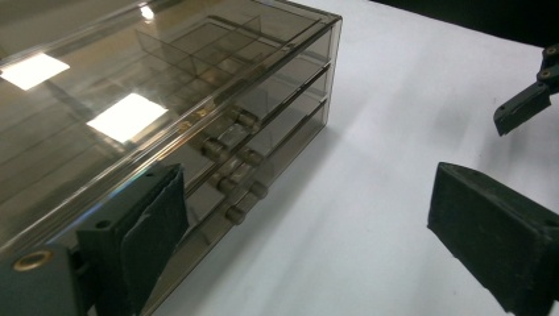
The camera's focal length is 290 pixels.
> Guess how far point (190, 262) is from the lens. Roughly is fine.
19 cm
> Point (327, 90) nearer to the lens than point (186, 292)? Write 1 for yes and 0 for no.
0
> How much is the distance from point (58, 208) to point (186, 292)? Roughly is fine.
11 cm
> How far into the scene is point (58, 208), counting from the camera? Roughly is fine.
10 cm
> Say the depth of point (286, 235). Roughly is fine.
21 cm
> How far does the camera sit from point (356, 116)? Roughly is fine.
28 cm
